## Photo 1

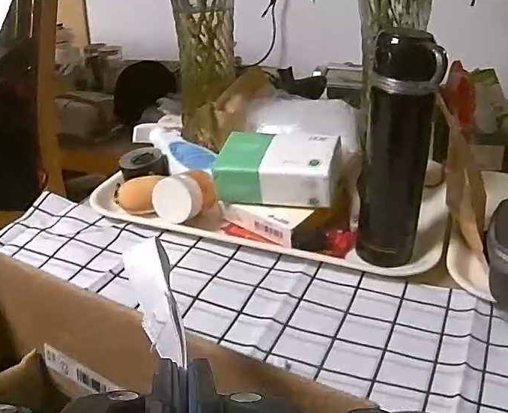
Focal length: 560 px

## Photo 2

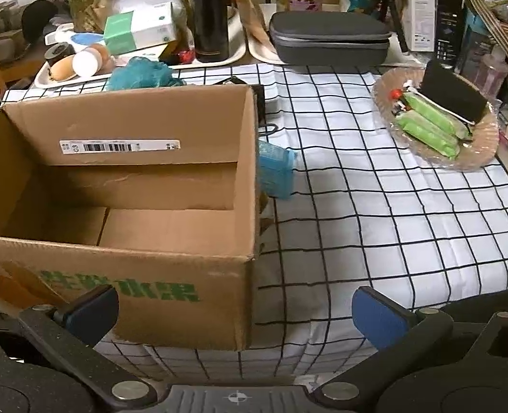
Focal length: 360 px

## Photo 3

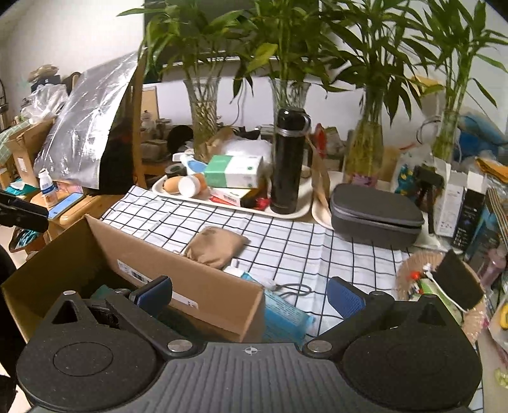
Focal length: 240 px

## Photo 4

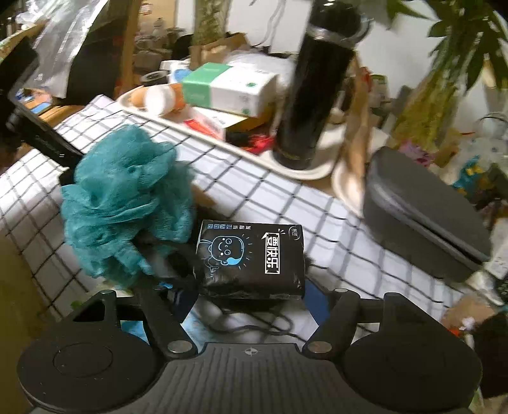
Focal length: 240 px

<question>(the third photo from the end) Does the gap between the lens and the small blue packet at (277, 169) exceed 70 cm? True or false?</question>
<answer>False</answer>
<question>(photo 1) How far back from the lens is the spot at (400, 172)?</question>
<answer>~54.5 cm</answer>
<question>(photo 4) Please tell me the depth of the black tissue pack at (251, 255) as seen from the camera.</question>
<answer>~14.0 cm</answer>
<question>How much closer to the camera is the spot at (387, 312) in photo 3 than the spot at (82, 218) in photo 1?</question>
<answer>61.4 cm</answer>
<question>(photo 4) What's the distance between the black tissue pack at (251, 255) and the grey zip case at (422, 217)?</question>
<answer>~20.0 cm</answer>
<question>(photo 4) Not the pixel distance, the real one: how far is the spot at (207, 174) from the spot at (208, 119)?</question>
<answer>~10.3 cm</answer>
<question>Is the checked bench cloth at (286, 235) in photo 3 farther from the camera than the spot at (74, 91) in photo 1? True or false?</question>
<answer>False</answer>
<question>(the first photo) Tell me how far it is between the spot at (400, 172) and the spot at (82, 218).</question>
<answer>~38.8 cm</answer>
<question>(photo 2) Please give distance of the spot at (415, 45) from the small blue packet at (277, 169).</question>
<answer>~45.7 cm</answer>
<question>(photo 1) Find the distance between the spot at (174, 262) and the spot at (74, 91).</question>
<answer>~85.3 cm</answer>
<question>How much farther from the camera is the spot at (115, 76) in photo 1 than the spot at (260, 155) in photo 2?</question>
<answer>83.8 cm</answer>
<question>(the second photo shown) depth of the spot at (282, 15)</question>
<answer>~61.4 cm</answer>
